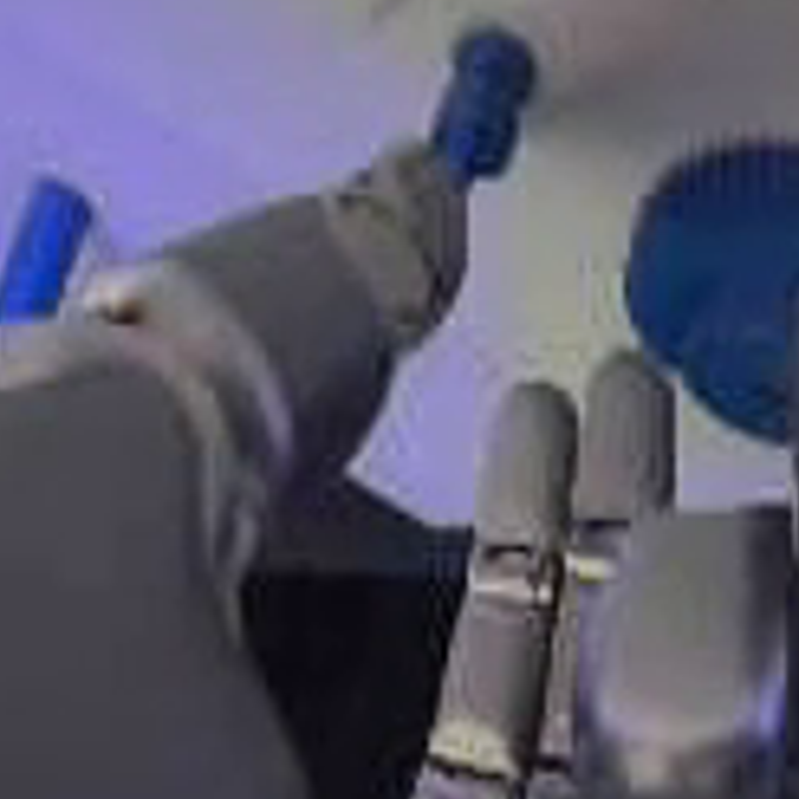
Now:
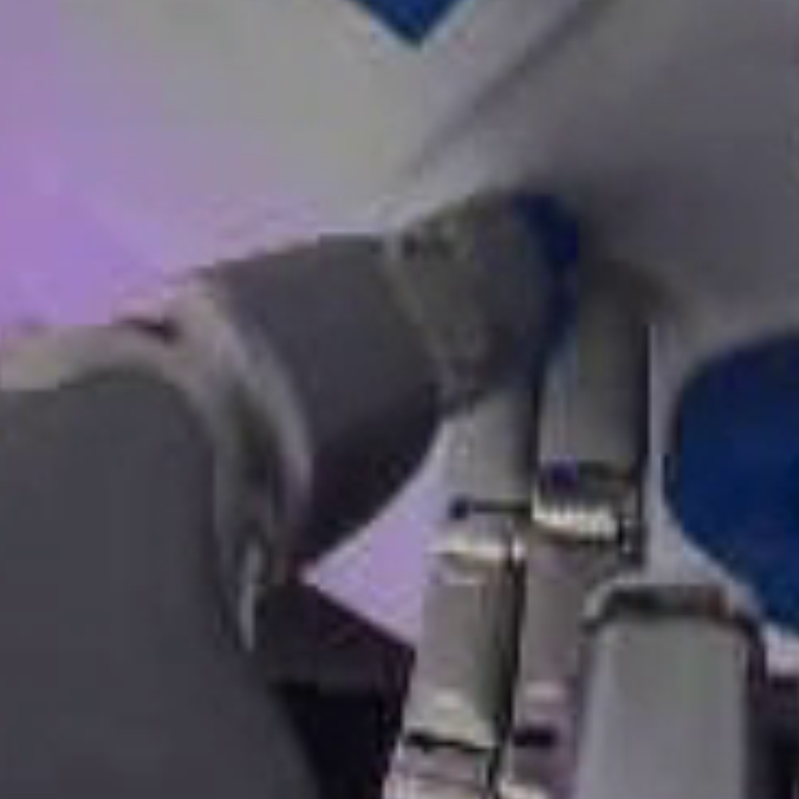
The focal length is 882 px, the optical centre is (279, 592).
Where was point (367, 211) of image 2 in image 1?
[352, 56]
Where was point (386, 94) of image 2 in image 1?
out of view
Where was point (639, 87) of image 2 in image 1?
out of view
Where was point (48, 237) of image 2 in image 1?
[62, 94]
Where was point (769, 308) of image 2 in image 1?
[707, 120]
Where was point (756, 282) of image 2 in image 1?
[696, 92]
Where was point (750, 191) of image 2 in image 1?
[683, 5]
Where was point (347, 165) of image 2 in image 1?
out of view
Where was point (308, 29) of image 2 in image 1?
out of view
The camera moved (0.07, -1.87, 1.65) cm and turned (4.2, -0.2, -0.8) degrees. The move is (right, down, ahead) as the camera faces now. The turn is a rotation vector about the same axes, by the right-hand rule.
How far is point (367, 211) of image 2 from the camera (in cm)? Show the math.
Same point in image 1: (352, 56)
Lens distortion: too large to triangulate
Depth by eye: about 13.1 cm
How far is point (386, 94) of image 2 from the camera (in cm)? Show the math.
Same point in image 1: out of view, so can't triangulate
Depth by eye: about 10.2 cm
